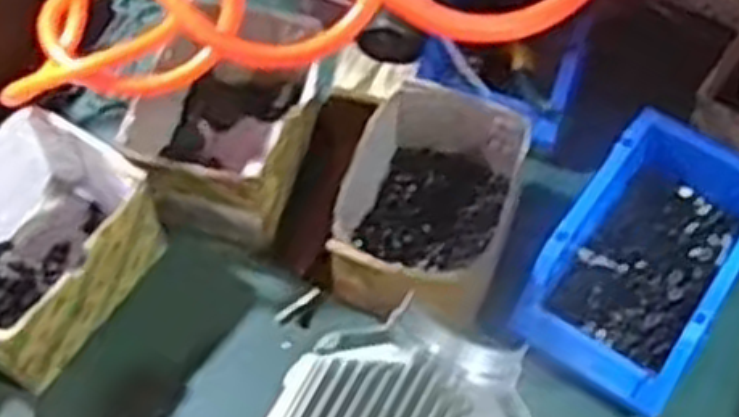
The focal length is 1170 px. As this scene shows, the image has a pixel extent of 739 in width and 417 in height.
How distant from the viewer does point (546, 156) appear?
87.0 cm

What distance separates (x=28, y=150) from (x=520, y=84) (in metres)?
0.355

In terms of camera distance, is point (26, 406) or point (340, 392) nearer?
point (340, 392)

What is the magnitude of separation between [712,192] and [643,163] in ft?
0.176

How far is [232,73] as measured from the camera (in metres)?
0.917

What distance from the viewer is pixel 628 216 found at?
83.6 cm

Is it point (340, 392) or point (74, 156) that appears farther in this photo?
point (74, 156)

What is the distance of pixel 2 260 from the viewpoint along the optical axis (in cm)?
86.0

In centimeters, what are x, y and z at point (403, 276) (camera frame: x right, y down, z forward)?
(2.2, 4.3, 75.8)

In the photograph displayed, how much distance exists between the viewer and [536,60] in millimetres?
855

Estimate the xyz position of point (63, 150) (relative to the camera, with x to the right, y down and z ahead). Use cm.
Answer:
(-21.7, -4.2, 84.5)

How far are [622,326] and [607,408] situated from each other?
0.057 meters

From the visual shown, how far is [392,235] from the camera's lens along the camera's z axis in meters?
0.835

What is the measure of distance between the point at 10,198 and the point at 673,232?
1.581 feet

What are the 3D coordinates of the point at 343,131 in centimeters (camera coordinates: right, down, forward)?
(-2.0, -6.1, 92.1)

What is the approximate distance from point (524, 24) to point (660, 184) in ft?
1.211

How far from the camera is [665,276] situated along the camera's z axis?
2.695ft

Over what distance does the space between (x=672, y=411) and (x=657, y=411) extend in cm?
3.7

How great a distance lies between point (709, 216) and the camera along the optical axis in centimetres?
83.3

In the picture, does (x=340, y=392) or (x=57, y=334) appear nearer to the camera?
(x=340, y=392)

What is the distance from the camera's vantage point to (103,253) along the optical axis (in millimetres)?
778
